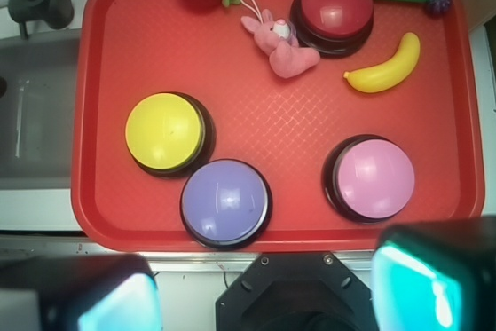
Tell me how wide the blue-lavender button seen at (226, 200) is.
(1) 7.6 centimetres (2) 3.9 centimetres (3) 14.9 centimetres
(1)
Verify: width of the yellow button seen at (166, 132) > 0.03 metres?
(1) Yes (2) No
(1)
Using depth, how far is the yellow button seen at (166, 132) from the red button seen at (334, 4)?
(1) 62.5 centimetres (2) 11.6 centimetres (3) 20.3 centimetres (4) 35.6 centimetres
(3)
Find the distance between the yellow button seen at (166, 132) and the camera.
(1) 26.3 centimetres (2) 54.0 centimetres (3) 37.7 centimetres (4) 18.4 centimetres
(1)
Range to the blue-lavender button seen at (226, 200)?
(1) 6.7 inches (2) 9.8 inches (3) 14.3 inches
(2)
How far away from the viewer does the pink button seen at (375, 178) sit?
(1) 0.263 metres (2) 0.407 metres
(1)
